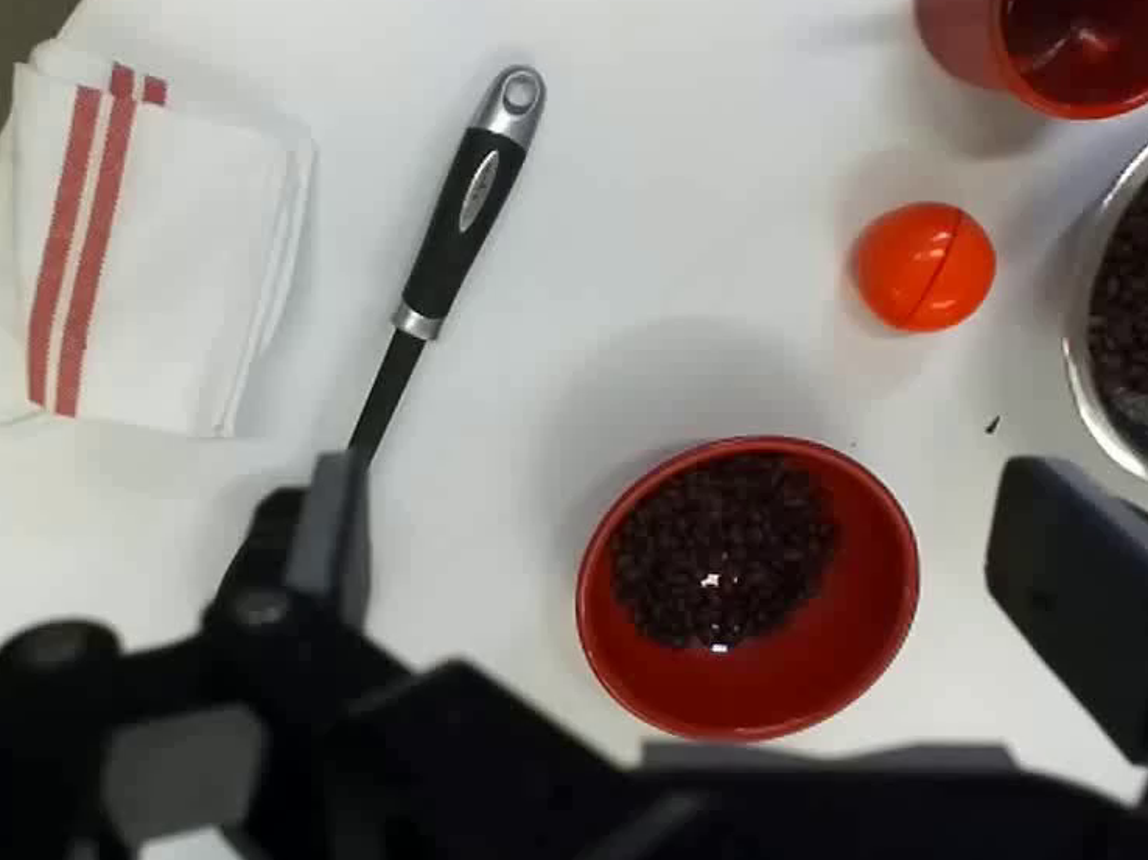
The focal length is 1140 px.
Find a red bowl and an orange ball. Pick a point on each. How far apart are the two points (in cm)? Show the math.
Red bowl: at (851, 644), depth ≈ 58.1 cm
Orange ball: at (923, 266), depth ≈ 49.9 cm
Offset across the image ≈ 18.6 cm
Depth offset = 58.1 - 49.9 = 8.2 cm
Distance = √(offset across the image² + depth offset²) = √(18.6² + 8.2²) = 20.3 cm
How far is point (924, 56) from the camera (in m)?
0.517
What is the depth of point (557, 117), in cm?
52.3
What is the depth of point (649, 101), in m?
0.521
